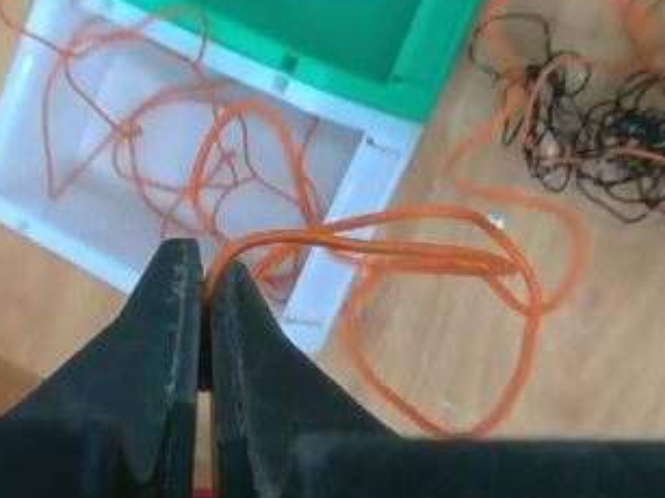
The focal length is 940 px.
[request] Can you tell how far pixel x=120, y=94 is from the camera?
[reply] 0.485 m
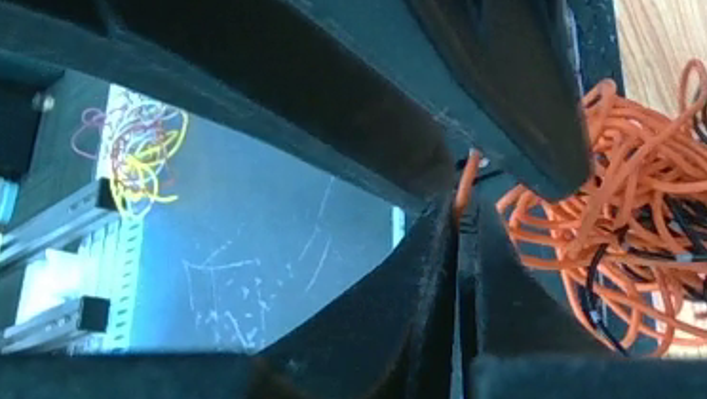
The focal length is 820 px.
[request] Can you tell how far pixel x=489, y=323 is from the camera?
[reply] 0.087 m
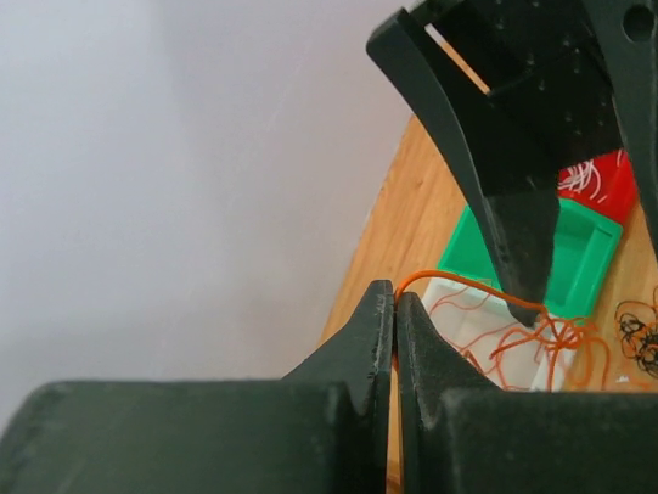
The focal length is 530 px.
[request] Can you tell how far pixel x=275, y=55 is from the camera?
[reply] 0.773 m
